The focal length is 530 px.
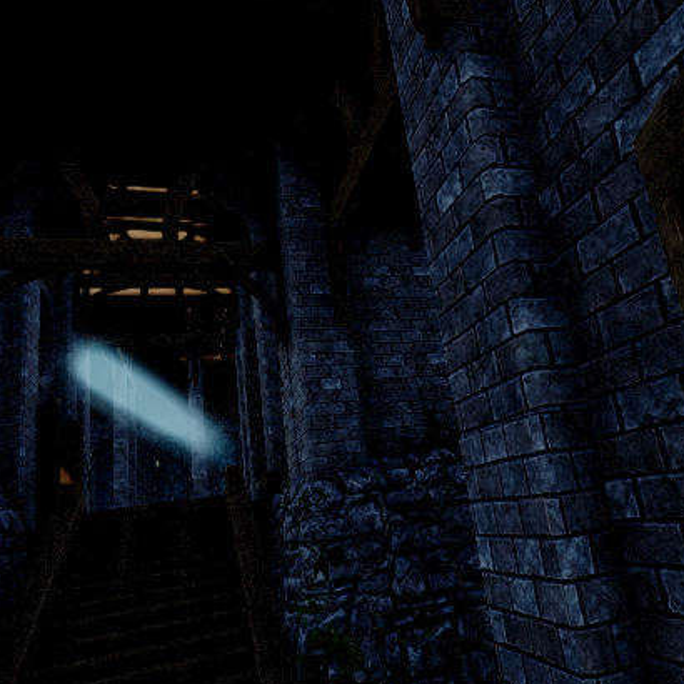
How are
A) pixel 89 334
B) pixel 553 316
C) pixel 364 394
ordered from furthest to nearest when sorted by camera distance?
1. pixel 89 334
2. pixel 364 394
3. pixel 553 316

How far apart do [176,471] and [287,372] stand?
23787 mm

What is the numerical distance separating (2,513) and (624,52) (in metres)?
9.59

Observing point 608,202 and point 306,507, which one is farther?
point 306,507

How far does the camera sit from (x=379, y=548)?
6.88 meters

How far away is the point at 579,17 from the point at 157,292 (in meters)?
20.9

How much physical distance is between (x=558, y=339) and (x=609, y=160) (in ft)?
2.75

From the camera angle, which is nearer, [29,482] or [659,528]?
[659,528]

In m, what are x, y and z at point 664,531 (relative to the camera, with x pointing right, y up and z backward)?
(1.33, -0.78, -2.08)

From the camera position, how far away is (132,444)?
26.1 metres

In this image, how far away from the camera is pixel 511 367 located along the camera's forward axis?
262cm

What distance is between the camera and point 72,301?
49.8 feet

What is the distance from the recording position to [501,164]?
9.30 feet

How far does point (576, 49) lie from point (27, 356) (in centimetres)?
1093

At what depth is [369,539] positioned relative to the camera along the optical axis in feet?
22.7

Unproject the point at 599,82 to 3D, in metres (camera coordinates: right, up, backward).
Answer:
(1.17, 1.17, -2.38)

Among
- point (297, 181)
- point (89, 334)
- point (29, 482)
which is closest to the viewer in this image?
point (297, 181)

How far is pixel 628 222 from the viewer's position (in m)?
2.24

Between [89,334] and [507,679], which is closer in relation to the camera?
[507,679]

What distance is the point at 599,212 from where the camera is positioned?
2400 mm

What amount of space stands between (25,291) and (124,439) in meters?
12.8

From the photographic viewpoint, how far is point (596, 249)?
2.42m

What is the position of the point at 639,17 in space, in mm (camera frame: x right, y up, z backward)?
(1228, 1326, -2163)
